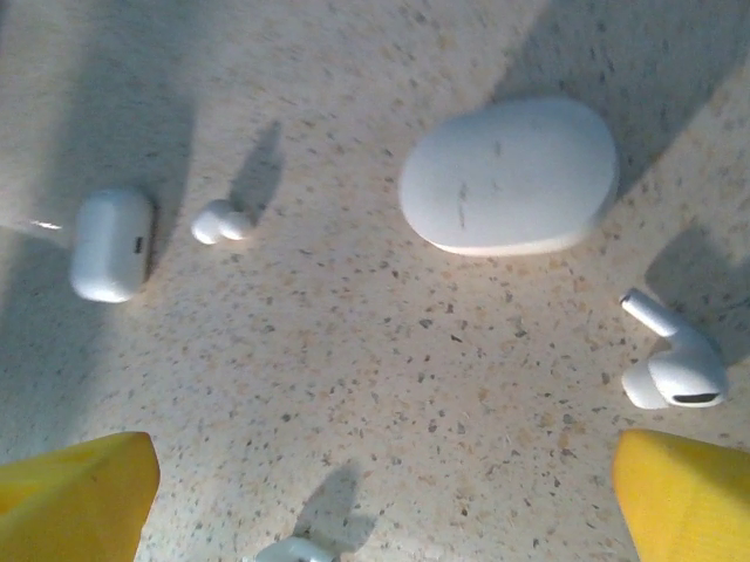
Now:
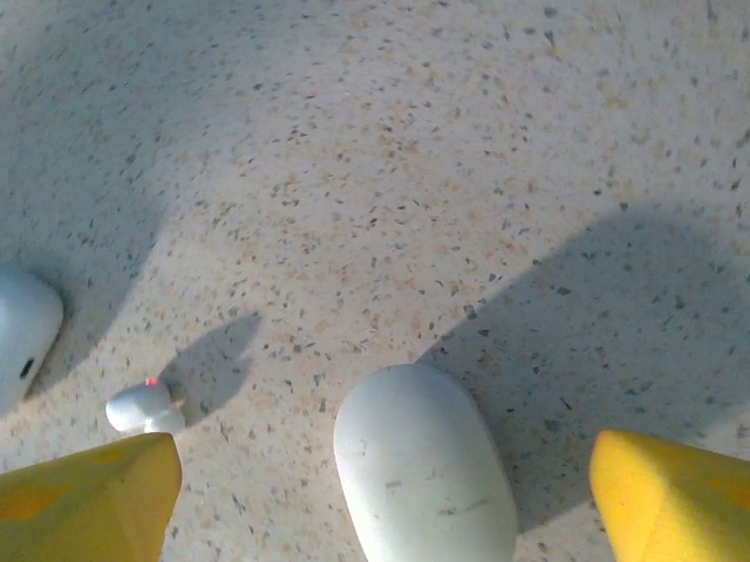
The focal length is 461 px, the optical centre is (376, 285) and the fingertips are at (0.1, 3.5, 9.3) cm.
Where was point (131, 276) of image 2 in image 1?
[187, 156]
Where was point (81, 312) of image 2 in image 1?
[164, 200]
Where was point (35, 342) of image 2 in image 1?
[138, 224]
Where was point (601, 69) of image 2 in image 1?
out of view
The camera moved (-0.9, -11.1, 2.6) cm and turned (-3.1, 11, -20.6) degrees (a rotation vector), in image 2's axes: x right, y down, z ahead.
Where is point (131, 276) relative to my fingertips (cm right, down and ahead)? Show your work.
Same point in image 1: (187, 156)
Lens distortion: small
With the camera's turn undone = (187, 156) rotated by (3.1, -11, 20.6) degrees = (142, 33)
Parallax in y = 33 - 276 = -243 px
Pixels from centre = 33 - 285 = -252 px
Depth = (focal length * move down - pixels from centre * move ahead) / parallax = (461 * (-11.1) - (-252) * 2.6) / (-243) = (-5117.1 - (-655.2)) / (-243) = -4461.9 / (-243) = 18.4 cm
Right of the camera = (x - centre x) * depth / focal length = (131 - 376) * 18.4 / 461 = -9.8 cm
Down from the camera = (y - centre y) * depth / focal length = (276 - 285) * 18.4 / 461 = -0.4 cm
From the fingertips = (right, down, depth) - fingertips = (-9.8, -0.4, 18.4) - (0.1, 3.5, 9.3) = (-9.9, -3.9, 9.1) cm
Would the fingertips close on that exact spot? no
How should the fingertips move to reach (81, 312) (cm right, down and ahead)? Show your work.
Same point in image 1: (164, 200)
Lens distortion: small
With the camera's turn undone = (164, 200) rotated by (3.1, -11, 20.6) degrees = (98, 68)
Parallax in y = 68 - 312 = -244 px
Pixels from centre = 68 - 285 = -217 px
Depth = (focal length * move down - pixels from centre * move ahead) / parallax = (461 * (-11.1) - (-217) * 2.6) / (-244) = (-5117.1 - (-564.2)) / (-244) = -4552.9 / (-244) = 18.7 cm
Right of the camera = (x - centre x) * depth / focal length = (81 - 376) * 18.7 / 461 = -12.0 cm
Down from the camera = (y - centre y) * depth / focal length = (312 - 285) * 18.7 / 461 = 1.1 cm
From the fingertips = (right, down, depth) - fingertips = (-12.0, 1.1, 18.7) - (0.1, 3.5, 9.3) = (-12.1, -2.4, 9.4) cm
Would the fingertips close on that exact spot? no
